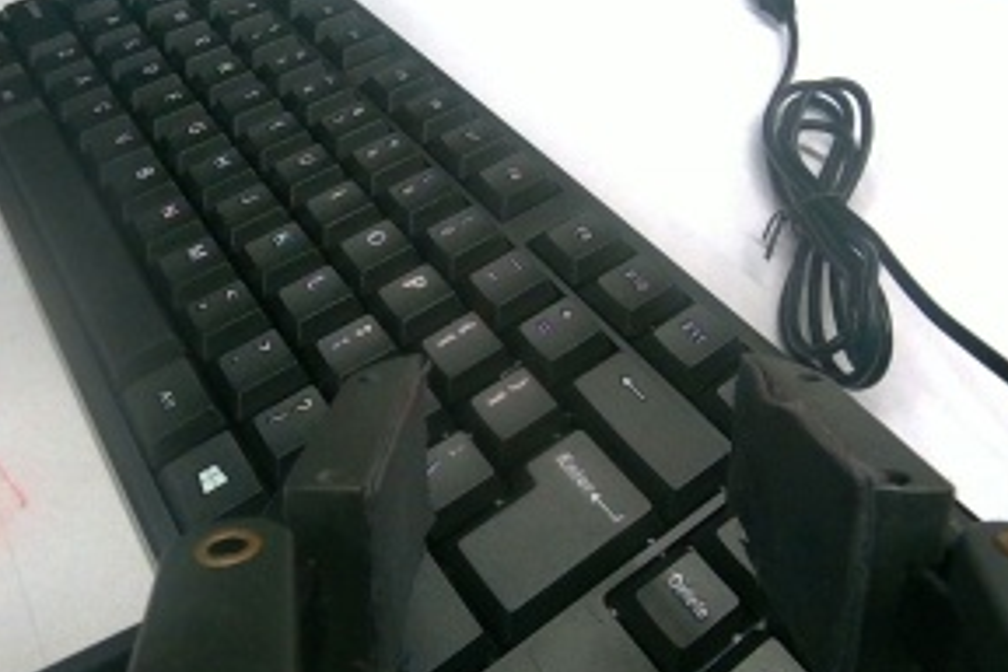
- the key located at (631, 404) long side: 0.03 meters.
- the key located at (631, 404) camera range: 0.15 meters.
